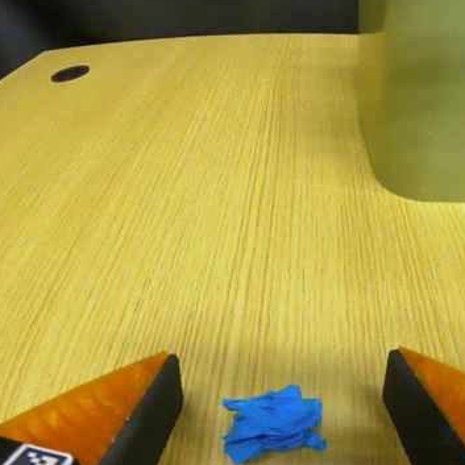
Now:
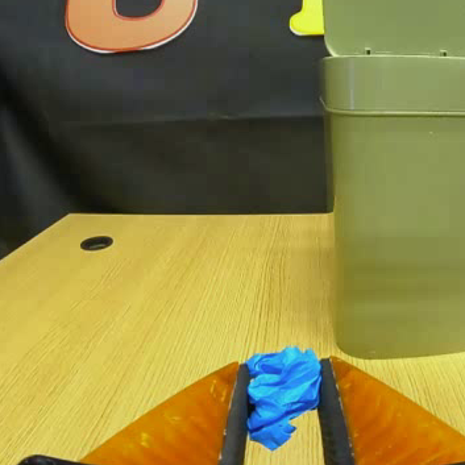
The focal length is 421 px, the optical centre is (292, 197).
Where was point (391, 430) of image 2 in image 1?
on the gripper
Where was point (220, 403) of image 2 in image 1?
on the gripper
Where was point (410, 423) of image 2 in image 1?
on the gripper
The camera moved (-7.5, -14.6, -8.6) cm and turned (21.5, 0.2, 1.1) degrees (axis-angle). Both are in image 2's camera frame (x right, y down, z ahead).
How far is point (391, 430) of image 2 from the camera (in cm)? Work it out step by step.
Same point in image 1: it moves with the camera, so can't triangulate
Estimated depth ≈ 9.1 cm
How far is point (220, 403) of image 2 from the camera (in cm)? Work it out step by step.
Same point in image 1: it moves with the camera, so can't triangulate
Estimated depth ≈ 11.1 cm
